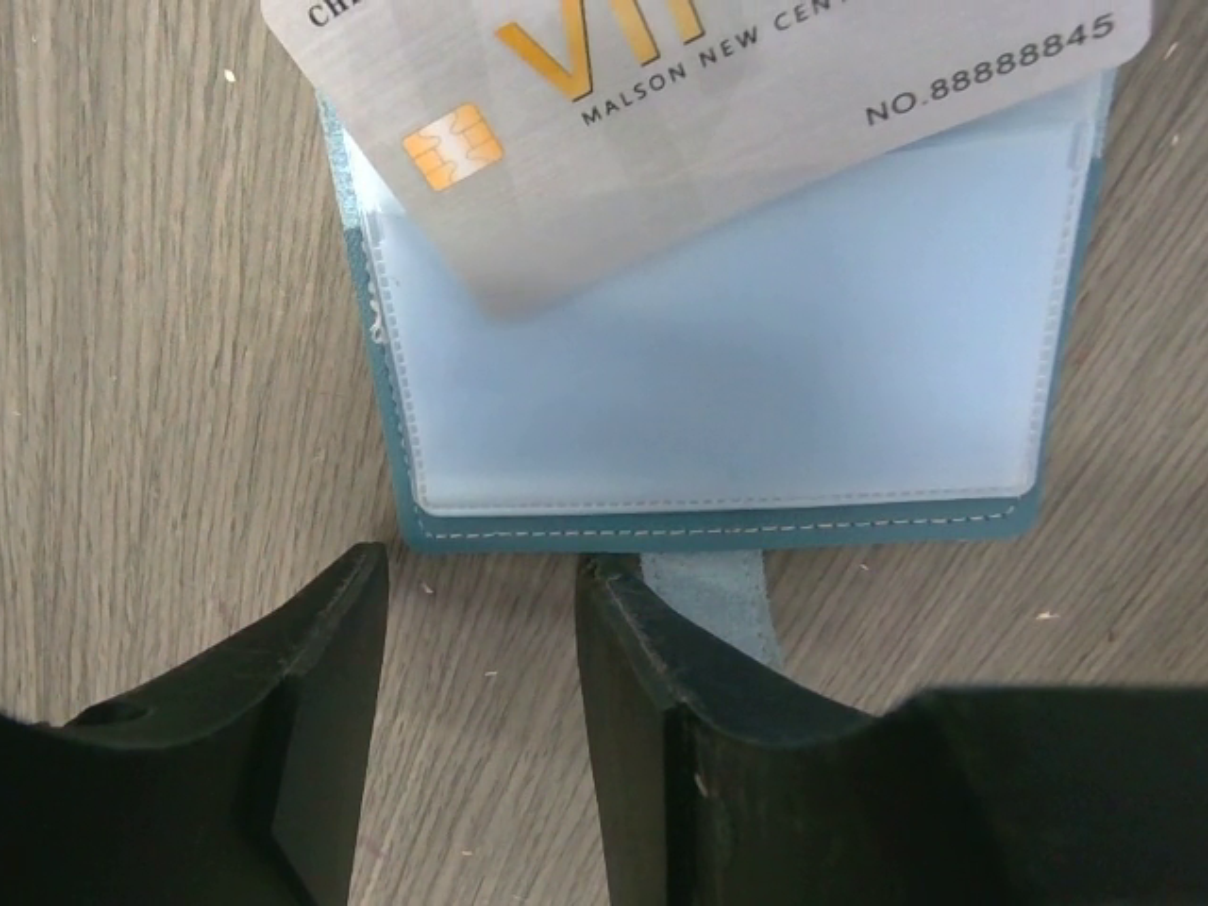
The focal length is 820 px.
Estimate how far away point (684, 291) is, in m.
0.115
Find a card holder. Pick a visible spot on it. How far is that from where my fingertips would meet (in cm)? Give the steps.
Where the fingertips would meet: at (475, 562), depth ~ 14.9 cm
Card holder: at (782, 395), depth ~ 12.0 cm
Ahead = object depth - fingertip depth = 12.0 - 14.9 = -2.9 cm
Right of the fingertips ~ 4.6 cm
Down from the fingertips ~ -2.8 cm
Total distance = sqrt(ahead**2 + right**2 + down**2) = sqrt((-2.9)**2 + 4.6**2 + (-2.8)**2) = 6.1 cm
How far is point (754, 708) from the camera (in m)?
0.074
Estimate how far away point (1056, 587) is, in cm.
14.1
